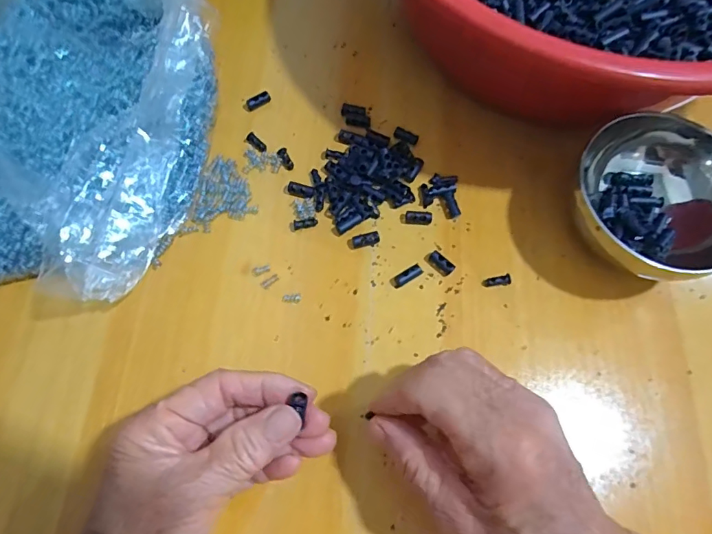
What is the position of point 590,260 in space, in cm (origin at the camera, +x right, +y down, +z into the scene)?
(16.4, -0.5, 32.8)

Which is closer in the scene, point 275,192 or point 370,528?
point 370,528

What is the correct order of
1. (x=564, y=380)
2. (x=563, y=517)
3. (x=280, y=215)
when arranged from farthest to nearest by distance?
1. (x=280, y=215)
2. (x=564, y=380)
3. (x=563, y=517)

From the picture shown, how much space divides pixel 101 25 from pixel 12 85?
0.08 m

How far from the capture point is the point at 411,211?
331mm

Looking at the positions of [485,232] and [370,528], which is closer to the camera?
[370,528]

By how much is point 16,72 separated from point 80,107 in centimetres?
5.1

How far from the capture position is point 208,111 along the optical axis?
0.34 meters

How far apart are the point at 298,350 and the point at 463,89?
0.807 ft

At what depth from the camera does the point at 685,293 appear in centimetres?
32.1

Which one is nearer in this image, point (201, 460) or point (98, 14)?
point (201, 460)

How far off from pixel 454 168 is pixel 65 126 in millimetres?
266

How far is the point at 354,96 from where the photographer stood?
0.37m

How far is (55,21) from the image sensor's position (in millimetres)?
345

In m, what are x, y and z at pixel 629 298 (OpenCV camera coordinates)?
(0.185, 0.021, 0.318)

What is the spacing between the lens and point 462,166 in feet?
1.15

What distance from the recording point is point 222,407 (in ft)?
0.75

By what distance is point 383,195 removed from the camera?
333 mm

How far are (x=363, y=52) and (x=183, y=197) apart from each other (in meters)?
0.19

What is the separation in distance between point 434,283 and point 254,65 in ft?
0.75

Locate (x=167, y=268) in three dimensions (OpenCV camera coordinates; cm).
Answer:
(-12.5, 0.1, 31.2)

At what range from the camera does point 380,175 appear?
1.098 ft

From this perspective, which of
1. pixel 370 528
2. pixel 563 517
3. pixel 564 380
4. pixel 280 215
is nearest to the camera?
pixel 563 517
